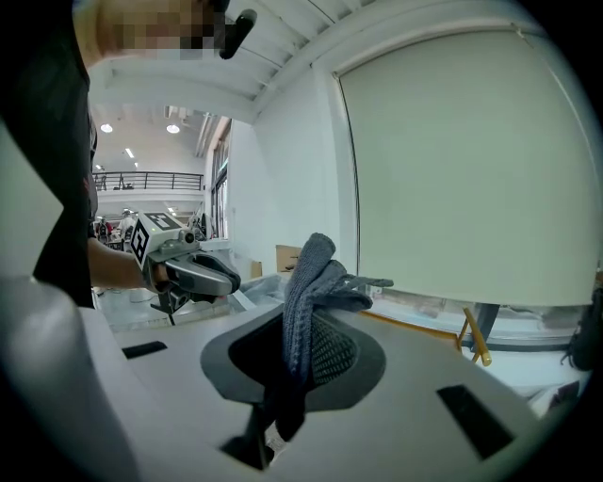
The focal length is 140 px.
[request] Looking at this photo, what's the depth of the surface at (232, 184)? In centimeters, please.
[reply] It's about 253.8 cm away.
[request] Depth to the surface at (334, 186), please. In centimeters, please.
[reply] It's about 85.6 cm away.
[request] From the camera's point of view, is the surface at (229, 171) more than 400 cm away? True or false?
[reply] False.
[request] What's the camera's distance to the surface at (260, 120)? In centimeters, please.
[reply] 162.7 cm.
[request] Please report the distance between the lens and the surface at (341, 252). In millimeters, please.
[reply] It's about 853 mm away.
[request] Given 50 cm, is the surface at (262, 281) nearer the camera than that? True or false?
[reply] False.
